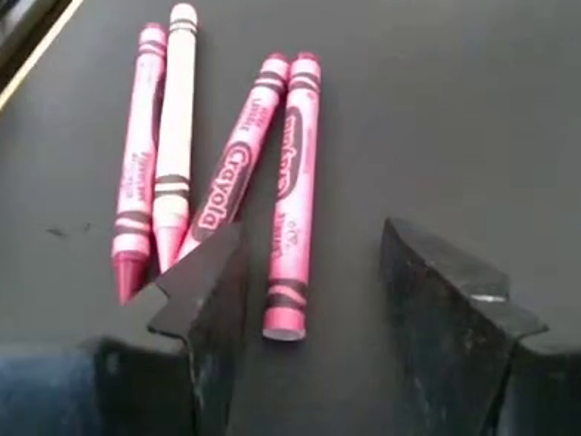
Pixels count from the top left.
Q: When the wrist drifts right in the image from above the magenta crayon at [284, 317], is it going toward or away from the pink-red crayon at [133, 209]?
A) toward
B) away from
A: B
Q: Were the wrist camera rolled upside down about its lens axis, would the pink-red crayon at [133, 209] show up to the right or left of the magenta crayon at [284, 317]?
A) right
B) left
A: A
